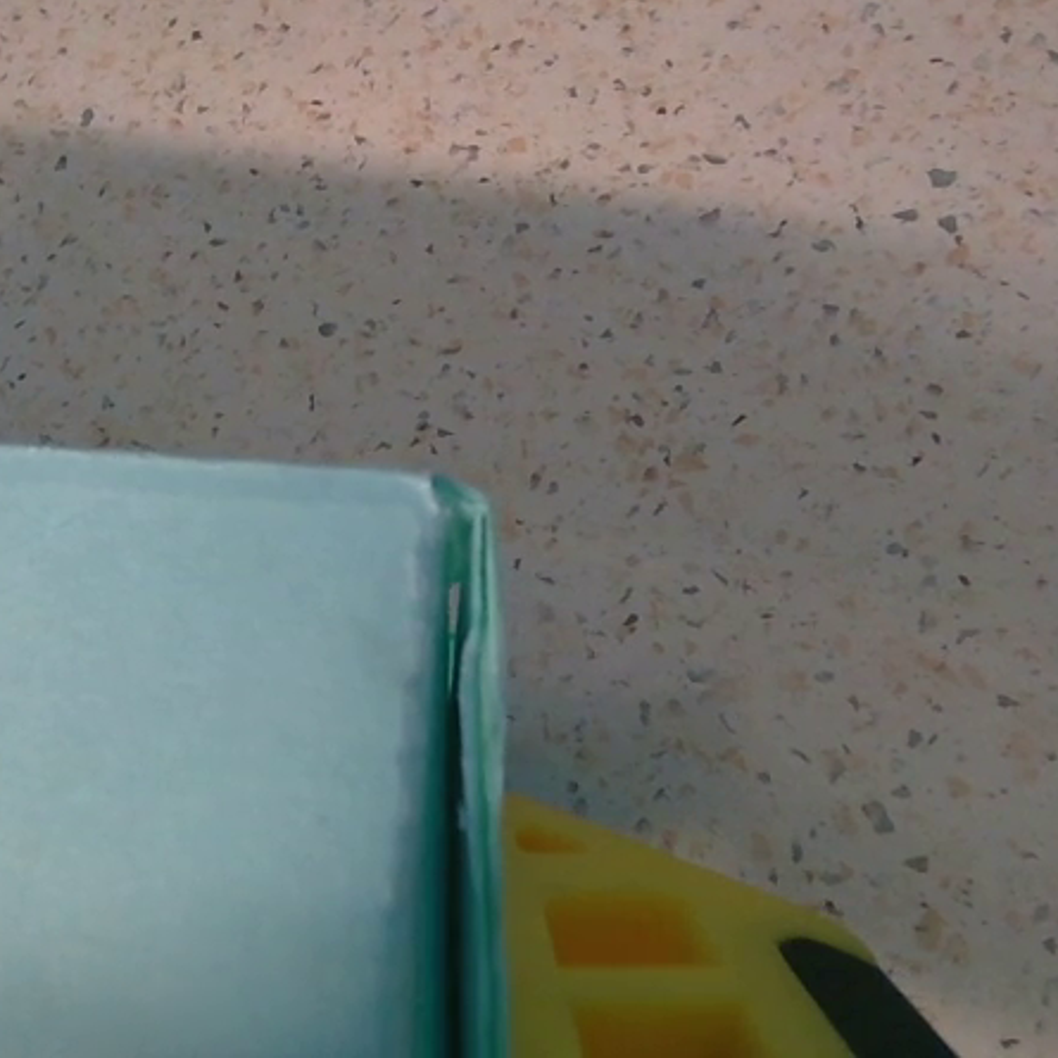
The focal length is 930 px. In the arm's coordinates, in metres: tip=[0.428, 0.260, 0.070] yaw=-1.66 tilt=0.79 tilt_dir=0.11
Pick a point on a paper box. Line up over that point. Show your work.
Paper box: at (70, 754)
Going straight down, the gripper lands at: (438, 842)
Offset right in the picture ≈ -0.014 m
Offset up in the picture ≈ 0.007 m
Picture right, in the arm's axes = (cos(yaw), sin(yaw)) = (cos(-1.66), sin(-1.66)) = (-0.089, -0.996)
Picture up, in the arm's axes = (-sin(yaw), cos(yaw)) = (0.996, -0.089)
Move = offset right * picture right + offset up * picture up = -0.014 * (-0.089, -0.996) + 0.007 * (0.996, -0.089) = (0.008, 0.013) m
Goal = tip + move = (0.428, 0.260) + (0.008, 0.013) = (0.436, 0.273) m
Length of the move = sqrt(0.008^2 + 0.013^2) = 0.015 m
Lined up to begin with (within 0.02 m)? 0.015 < 0.02, so yes
